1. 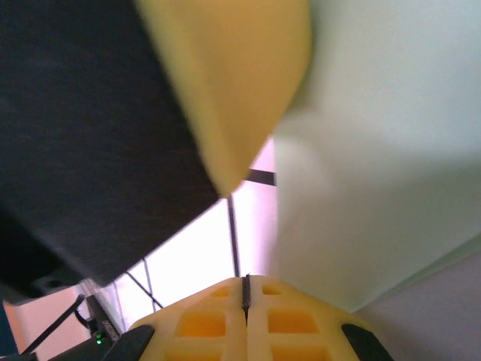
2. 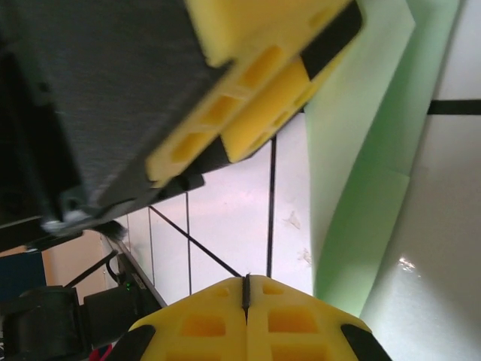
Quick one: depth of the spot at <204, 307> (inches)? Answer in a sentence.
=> The z-distance from the camera to the spot at <204, 307> is 2.8 in.
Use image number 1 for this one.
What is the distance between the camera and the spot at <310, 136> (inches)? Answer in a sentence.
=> Seen from the camera, the spot at <310, 136> lies at a depth of 2.8 in.
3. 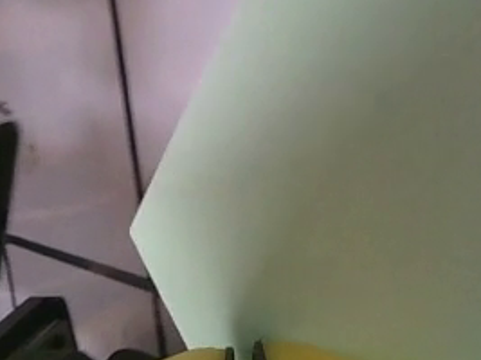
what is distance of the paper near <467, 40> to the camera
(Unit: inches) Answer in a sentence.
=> The range from the camera to the paper near <467, 40> is 3.3 in.
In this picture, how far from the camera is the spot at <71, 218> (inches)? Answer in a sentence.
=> Measured from the camera, the spot at <71, 218> is 8.5 in away.
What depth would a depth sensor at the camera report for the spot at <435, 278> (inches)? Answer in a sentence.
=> The scene depth at the spot at <435, 278> is 3.6 in.
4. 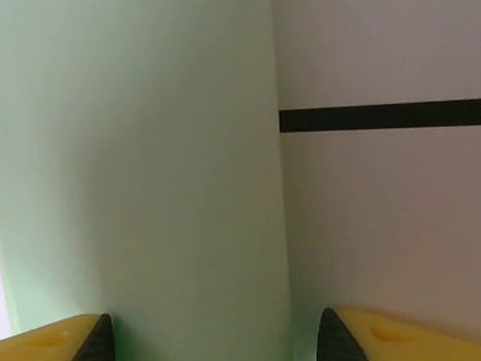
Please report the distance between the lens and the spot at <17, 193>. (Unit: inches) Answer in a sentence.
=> The range from the camera to the spot at <17, 193> is 4.8 in.
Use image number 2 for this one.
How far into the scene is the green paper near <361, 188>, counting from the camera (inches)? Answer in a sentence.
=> The camera is separated from the green paper near <361, 188> by 4.1 in.
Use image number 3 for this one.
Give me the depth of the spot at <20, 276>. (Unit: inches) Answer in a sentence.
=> The spot at <20, 276> is at a depth of 10.1 in.
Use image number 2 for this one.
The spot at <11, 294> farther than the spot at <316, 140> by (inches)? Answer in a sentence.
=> Compared with the spot at <316, 140>, the spot at <11, 294> is farther from the lens by 17.2 in.
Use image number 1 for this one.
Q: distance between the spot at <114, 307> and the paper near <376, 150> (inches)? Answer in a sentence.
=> The spot at <114, 307> and the paper near <376, 150> sit about 12.9 in from each other.
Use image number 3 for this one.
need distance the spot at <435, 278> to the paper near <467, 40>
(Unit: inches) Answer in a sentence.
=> The vector from the spot at <435, 278> to the paper near <467, 40> has a length of 1.2 in.
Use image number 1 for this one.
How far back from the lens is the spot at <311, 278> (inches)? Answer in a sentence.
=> The spot at <311, 278> lies at roughly 3.3 in from the camera.
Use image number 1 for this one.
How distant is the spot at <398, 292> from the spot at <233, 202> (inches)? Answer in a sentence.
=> A straight line from the spot at <233, 202> to the spot at <398, 292> would be 2.2 in long.
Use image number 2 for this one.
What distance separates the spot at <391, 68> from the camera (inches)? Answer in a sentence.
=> From where the picture was taken, the spot at <391, 68> is about 3.6 in away.
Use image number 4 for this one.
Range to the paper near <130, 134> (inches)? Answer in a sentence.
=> The camera sees the paper near <130, 134> at a depth of 3.9 in.
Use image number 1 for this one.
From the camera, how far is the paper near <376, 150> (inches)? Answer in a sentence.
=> The camera is separated from the paper near <376, 150> by 2.4 in.
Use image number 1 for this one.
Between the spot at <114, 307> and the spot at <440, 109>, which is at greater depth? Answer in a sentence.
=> Of the spot at <114, 307> and the spot at <440, 109>, the more remote from the camera is the spot at <114, 307>.
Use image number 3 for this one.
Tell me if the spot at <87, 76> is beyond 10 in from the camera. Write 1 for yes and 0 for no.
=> 0
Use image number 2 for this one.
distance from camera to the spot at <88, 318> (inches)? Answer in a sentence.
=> The scene depth at the spot at <88, 318> is 13.0 in.
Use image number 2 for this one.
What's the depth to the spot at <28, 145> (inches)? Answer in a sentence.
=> The estimated depth of the spot at <28, 145> from the camera is 2.6 in.
